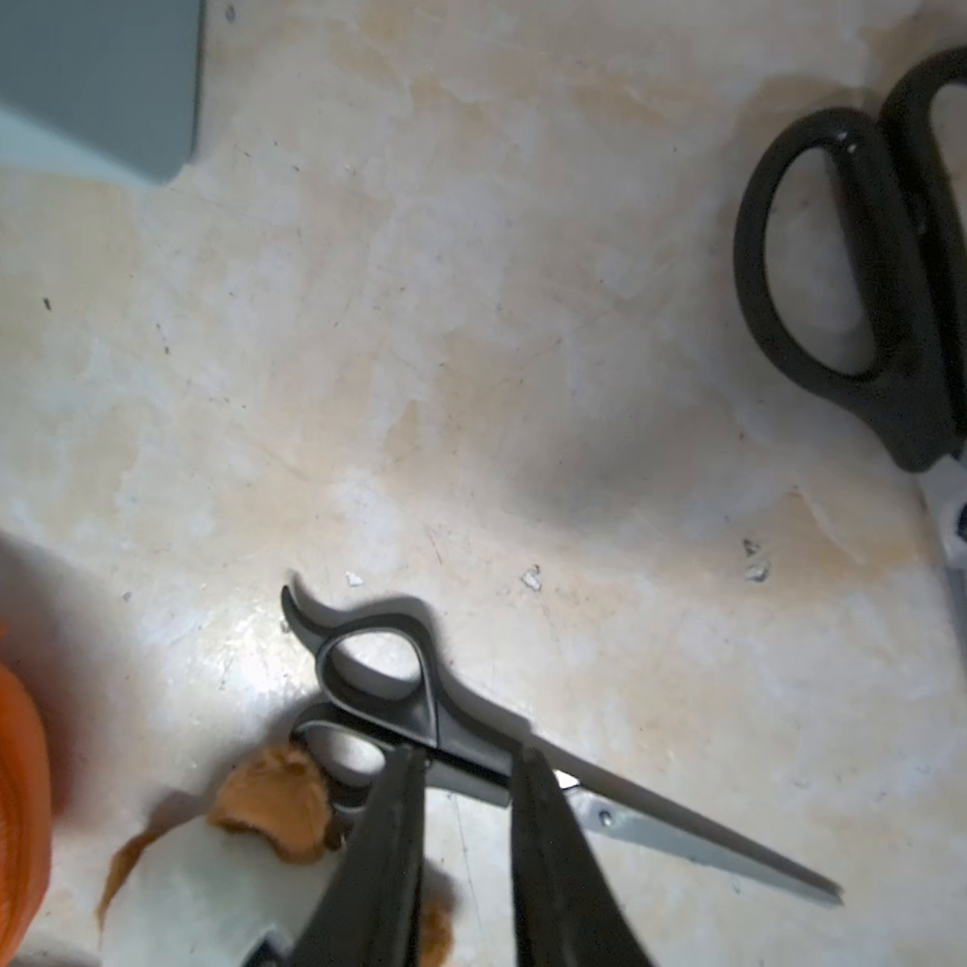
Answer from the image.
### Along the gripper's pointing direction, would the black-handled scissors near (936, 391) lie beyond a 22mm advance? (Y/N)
Y

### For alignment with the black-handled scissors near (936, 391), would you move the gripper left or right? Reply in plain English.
To reach the black-handled scissors near (936, 391), the hand has to go right.

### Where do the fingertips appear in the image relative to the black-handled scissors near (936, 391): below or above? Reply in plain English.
The fingertips appear below the black-handled scissors near (936, 391) in the image.

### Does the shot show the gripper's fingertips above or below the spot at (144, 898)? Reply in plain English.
In the shot, the gripper's fingertips are above the spot at (144, 898).

